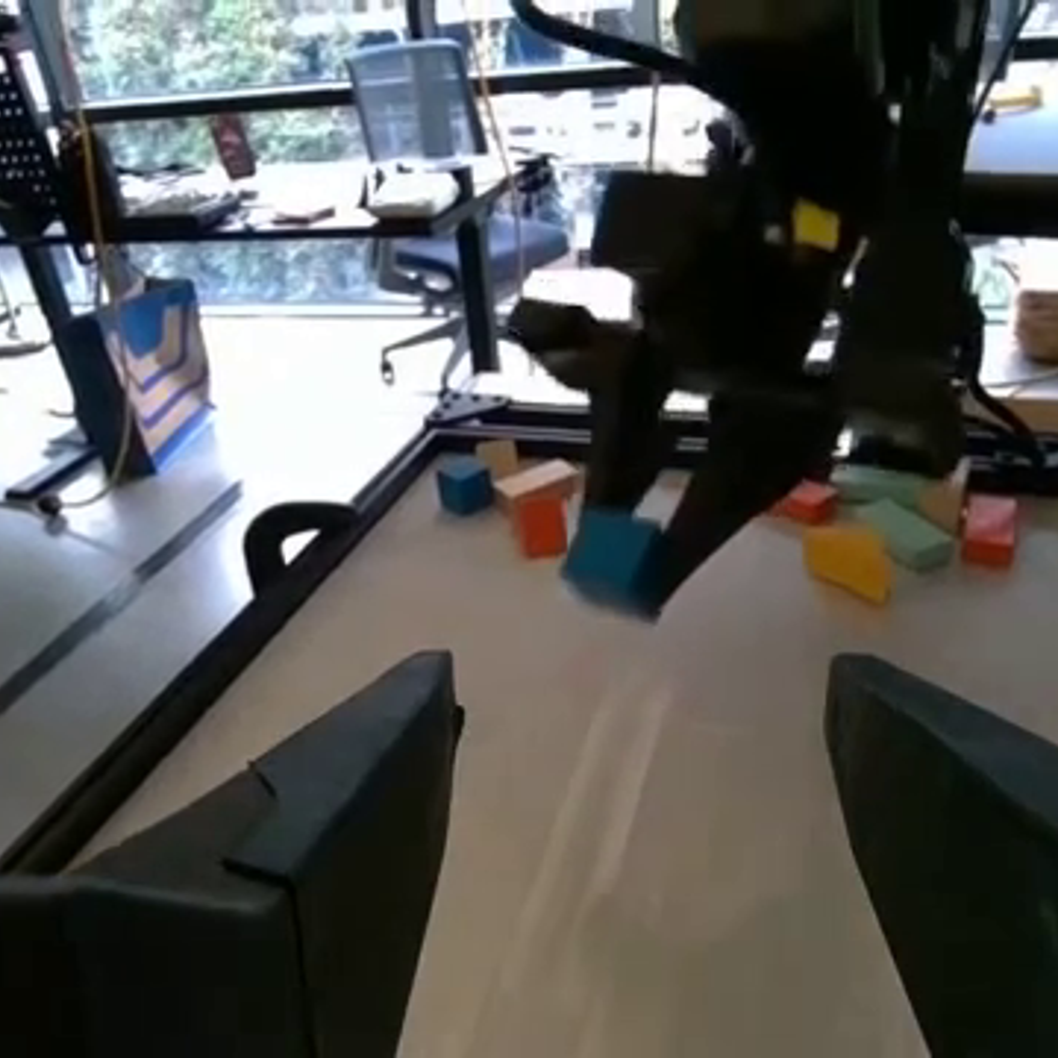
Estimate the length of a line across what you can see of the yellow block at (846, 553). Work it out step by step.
Physical size ~ 5.7 cm
Edges: (807, 535), (892, 575)
Size in pixels = sqrt((892 - 807)**2 + (575 - 535)**2) = 94 px
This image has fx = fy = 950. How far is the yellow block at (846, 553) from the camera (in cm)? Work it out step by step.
Depth = focal length * physical size / size in pixels = 950 * 5.7 / 94 = 57.6 cm
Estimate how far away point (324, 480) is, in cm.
285.0
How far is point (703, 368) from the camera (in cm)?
34.0
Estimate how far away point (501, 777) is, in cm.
47.6
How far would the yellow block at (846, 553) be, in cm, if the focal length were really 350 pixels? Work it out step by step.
Depth = focal length * physical size / size in pixels = 350 * 5.7 / 94 = 21.2 cm
